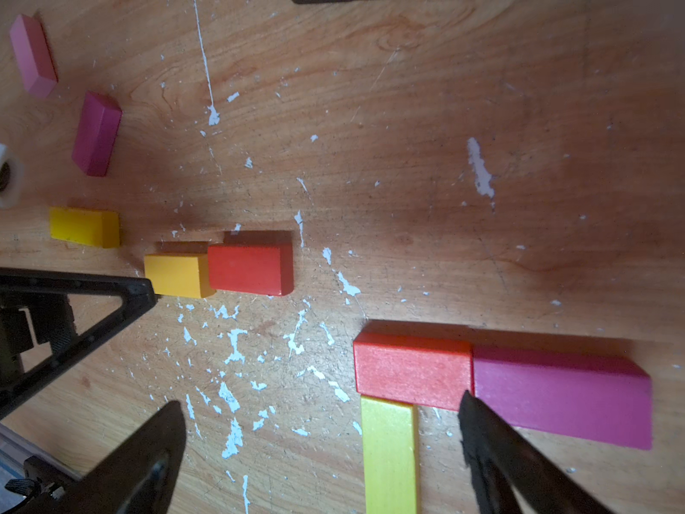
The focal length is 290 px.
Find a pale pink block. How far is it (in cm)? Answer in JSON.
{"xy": [27, 36], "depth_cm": 27.5}
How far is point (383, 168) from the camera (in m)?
0.158
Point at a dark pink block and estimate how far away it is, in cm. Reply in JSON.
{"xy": [572, 395], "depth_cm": 11.9}
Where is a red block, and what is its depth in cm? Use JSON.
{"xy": [409, 370], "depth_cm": 14.8}
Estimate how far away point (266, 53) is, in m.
0.183
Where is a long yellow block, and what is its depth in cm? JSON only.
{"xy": [389, 418], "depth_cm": 15.6}
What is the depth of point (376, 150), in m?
0.159
